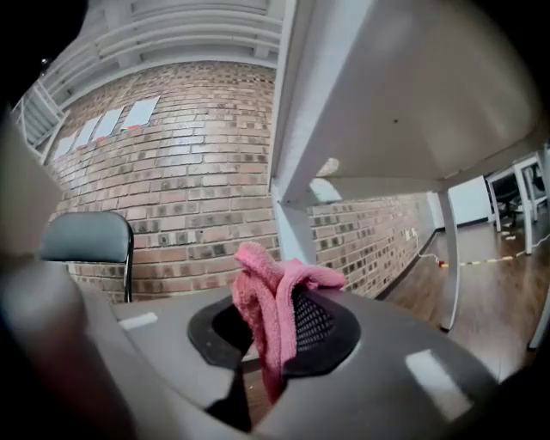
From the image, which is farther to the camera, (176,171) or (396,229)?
(396,229)

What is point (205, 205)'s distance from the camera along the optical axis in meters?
0.495

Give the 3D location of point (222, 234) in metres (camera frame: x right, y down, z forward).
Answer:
(-0.225, 0.071, 0.494)

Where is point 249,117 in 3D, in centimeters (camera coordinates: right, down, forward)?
(-17.4, -60.4, 66.6)

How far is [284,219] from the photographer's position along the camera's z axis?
0.651ft

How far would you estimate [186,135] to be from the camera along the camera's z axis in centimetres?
51.8

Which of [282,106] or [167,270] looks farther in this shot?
[167,270]

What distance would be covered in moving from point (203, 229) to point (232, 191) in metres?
0.205

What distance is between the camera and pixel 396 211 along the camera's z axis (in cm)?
101.5

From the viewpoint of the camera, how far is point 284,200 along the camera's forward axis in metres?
0.190

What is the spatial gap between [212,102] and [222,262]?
0.929m

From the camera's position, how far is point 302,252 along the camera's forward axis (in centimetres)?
19.2

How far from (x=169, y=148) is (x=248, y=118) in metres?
0.475

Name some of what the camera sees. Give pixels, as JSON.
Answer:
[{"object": "pink cloth", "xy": [274, 296]}]

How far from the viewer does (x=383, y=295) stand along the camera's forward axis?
737 millimetres

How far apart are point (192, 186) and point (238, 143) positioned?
316 mm

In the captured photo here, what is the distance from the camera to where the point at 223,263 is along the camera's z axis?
18.52 inches

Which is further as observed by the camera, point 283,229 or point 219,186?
point 219,186
